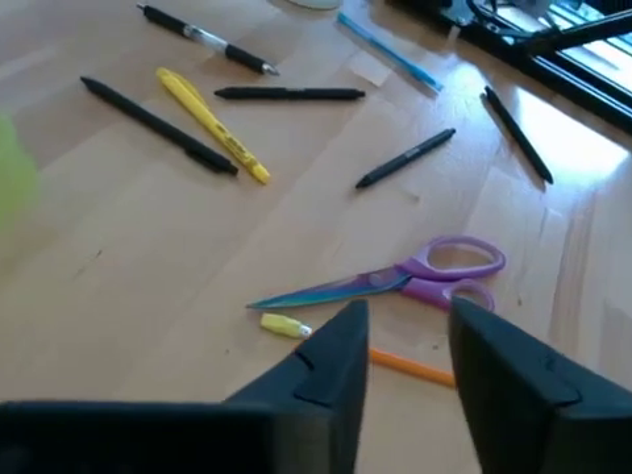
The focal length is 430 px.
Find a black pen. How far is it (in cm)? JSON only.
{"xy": [207, 157], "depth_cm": 32.7}
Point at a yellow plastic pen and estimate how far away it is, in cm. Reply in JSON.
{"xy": [177, 84], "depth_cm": 35.3}
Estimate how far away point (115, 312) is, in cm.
25.1
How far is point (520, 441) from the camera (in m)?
0.066
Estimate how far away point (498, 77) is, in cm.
54.3
